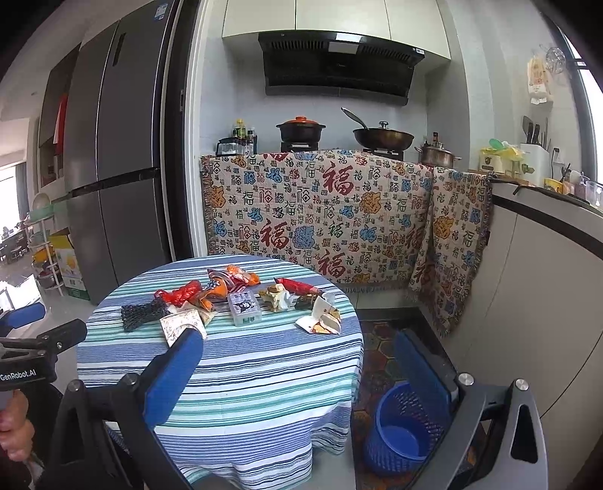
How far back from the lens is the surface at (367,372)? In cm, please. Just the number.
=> 84.2
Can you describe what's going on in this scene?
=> This is a kitchen with a round table covered by a striped cloth, with a pile of packets, wrappers and small boxes on top. Behind it, a patterned cloth hangs below a stove holding a pot and a wok, with a black range hood above. A tall dark fridge stands on the left and pale cabinets run along the right.
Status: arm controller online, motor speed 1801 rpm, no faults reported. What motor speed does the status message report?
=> 1801 rpm
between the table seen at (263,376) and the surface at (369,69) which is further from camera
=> surface at (369,69)
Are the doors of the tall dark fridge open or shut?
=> Shut
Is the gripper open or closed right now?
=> Open
